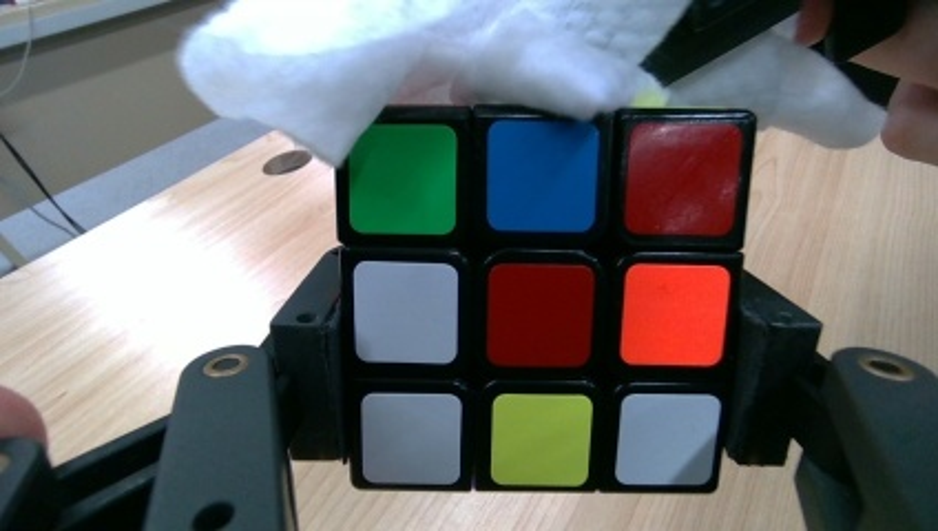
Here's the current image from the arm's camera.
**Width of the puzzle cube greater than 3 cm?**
Yes

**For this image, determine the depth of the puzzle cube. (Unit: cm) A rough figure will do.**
Roughly 8 cm

